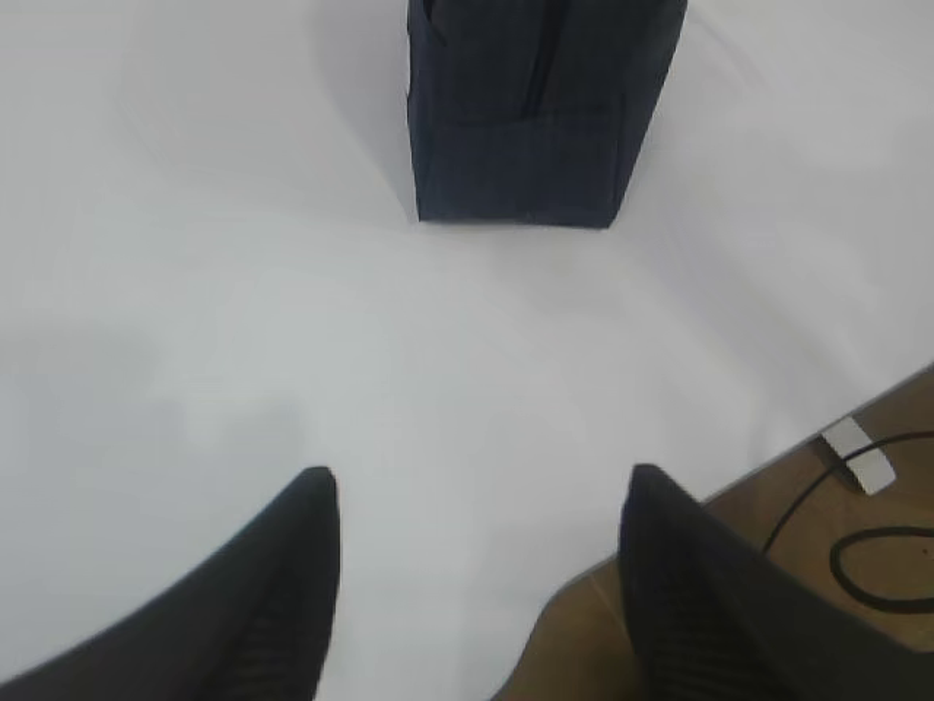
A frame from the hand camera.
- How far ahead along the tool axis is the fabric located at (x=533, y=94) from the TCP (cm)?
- About 27.8cm.
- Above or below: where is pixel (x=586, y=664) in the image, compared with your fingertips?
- Below.
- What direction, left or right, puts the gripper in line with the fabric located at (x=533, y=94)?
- Right.
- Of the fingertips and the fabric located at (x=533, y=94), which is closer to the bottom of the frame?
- The fingertips.
